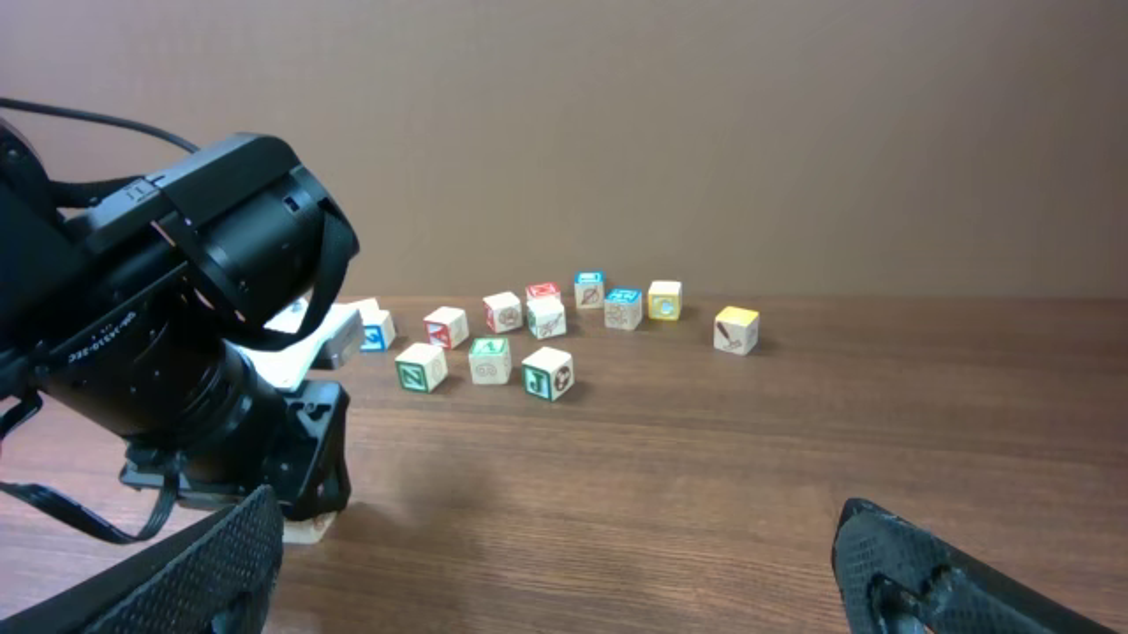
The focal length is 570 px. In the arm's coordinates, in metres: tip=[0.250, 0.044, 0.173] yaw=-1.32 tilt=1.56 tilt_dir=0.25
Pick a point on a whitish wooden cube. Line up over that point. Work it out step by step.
Whitish wooden cube: at (547, 367)
Spot straight below the gripper: below the image
Offset right in the image: about -0.022 m
Offset up in the image: about 0.324 m
Image right, in the arm's axes = (cos(yaw), sin(yaw)) = (cos(-1.32), sin(-1.32)) = (0.248, -0.969)
Image up, in the arm's axes = (-sin(yaw), cos(yaw)) = (0.969, 0.248)
Move = offset right * image right + offset up * image up = -0.022 * (0.248, -0.969) + 0.324 * (0.969, 0.248) = (0.308, 0.102) m
Target = tip + move = (0.250, 0.044) + (0.308, 0.102) = (0.558, 0.146) m
Distance to move = sqrt(0.308^2 + 0.102^2) = 0.324 m
Lined up to begin with (within 0.02 m)? 0.324 >= 0.02, so no
